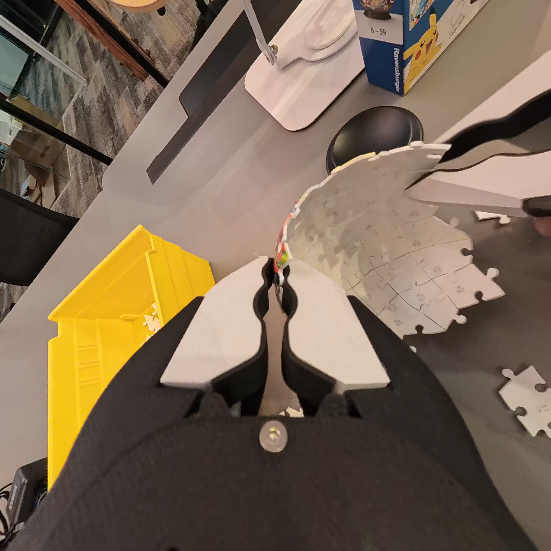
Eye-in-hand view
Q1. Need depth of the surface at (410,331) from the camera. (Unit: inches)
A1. approximately 6.7 in

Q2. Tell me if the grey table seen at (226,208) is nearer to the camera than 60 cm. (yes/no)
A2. yes

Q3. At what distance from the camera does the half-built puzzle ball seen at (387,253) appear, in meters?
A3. approximately 0.186 m

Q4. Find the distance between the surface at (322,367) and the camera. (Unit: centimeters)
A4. approximately 6.7 cm

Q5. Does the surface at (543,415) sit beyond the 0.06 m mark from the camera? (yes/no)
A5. yes

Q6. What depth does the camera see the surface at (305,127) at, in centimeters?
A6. approximately 28.2 cm

